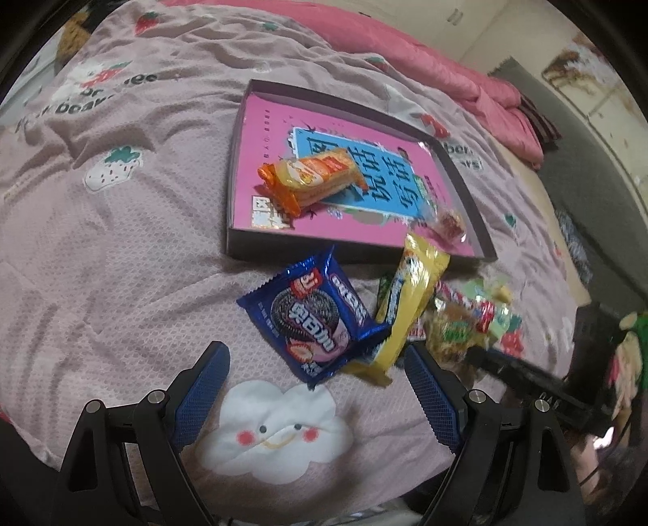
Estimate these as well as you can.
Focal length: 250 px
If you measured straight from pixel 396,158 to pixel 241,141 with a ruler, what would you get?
~20.2 cm.
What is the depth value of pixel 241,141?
~20.5 cm.
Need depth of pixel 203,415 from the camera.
~7.8 cm.
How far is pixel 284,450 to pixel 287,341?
~7.2 cm.
